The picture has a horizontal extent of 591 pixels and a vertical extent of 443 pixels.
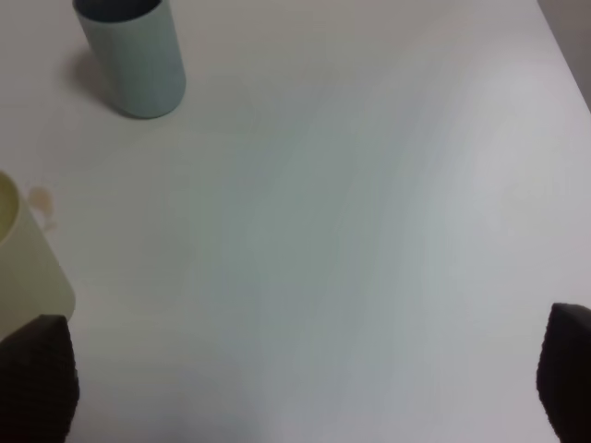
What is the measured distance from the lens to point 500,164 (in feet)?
1.428

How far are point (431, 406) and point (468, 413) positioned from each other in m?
0.021

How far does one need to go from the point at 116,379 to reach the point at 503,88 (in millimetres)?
390

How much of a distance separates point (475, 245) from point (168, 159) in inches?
9.53

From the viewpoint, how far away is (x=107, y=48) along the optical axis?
40.0cm

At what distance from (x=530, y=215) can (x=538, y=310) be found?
7.8 cm

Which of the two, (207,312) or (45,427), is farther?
(207,312)

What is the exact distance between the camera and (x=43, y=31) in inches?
21.53

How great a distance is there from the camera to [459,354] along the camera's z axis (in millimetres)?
341

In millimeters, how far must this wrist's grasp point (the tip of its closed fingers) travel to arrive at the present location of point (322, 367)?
225

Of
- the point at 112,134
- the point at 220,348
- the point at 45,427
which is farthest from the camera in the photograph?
the point at 112,134

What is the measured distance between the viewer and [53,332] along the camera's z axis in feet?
0.352

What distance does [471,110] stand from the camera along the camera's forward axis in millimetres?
473

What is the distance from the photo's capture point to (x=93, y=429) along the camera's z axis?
0.319 meters

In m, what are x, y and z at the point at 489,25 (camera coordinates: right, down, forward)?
(0.191, -0.194, 0.545)

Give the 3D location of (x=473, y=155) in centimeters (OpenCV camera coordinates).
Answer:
(14.2, -5.5, 44.1)

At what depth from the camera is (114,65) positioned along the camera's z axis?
415mm

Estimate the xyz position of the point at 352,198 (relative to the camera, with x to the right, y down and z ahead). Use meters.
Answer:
(0.044, -0.020, 0.417)

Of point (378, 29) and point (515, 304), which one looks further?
point (378, 29)

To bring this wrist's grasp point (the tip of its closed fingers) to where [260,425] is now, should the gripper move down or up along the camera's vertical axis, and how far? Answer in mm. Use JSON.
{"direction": "down", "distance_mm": 83}

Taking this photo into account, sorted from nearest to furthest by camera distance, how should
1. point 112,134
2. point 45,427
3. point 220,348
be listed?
point 45,427
point 220,348
point 112,134

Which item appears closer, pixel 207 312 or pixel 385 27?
pixel 207 312

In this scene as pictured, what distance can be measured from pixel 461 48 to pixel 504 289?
0.260m

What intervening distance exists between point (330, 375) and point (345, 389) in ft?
0.040

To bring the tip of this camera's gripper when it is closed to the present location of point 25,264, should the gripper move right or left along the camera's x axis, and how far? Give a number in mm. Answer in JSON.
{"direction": "left", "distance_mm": 144}

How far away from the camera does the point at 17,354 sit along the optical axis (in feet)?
0.317

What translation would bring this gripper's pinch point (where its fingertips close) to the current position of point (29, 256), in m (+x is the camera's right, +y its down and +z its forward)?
(-0.143, -0.014, 0.174)
